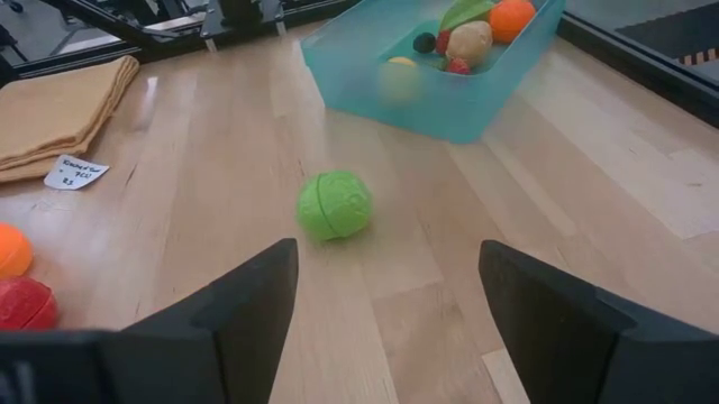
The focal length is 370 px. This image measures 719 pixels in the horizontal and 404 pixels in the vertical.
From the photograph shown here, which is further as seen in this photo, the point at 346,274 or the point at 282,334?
the point at 346,274

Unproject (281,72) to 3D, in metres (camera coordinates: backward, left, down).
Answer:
(-0.460, 0.097, -0.159)

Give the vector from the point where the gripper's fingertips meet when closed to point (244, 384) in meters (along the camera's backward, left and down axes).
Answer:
(0.043, 0.031, 0.015)

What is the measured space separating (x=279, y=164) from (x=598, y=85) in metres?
0.306

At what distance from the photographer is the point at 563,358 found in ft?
0.231

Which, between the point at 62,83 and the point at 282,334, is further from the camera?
the point at 62,83

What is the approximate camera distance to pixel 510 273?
8.9cm

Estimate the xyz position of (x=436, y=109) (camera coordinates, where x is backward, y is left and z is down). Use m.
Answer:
(-0.300, -0.064, -0.073)

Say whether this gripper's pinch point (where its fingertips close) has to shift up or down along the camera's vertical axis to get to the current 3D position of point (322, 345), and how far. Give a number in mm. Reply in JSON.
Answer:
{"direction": "down", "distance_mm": 65}

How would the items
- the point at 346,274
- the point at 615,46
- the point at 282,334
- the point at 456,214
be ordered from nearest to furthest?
the point at 282,334
the point at 346,274
the point at 456,214
the point at 615,46

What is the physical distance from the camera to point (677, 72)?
30.6 cm

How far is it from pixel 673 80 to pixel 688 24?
2.287 m

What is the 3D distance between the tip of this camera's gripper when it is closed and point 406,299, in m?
0.121

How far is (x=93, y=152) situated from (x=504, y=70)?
0.417 metres

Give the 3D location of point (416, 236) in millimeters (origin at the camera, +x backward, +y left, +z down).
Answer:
(-255, -40, 26)

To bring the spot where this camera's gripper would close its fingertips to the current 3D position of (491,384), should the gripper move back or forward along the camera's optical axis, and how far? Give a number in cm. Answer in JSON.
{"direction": "forward", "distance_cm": 6.9}

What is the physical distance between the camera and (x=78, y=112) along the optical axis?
0.410 meters

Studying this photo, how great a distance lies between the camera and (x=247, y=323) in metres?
0.066

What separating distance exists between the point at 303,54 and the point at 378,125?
0.321 feet

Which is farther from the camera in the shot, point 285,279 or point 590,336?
point 285,279

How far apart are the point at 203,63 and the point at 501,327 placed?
548 mm

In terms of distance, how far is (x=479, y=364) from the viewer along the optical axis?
18.6 cm

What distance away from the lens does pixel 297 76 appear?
1.456 feet

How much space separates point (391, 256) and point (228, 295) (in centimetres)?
18.4

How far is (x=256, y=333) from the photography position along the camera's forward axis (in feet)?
0.232

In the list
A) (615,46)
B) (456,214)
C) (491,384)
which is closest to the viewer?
(491,384)

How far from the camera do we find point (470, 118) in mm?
291
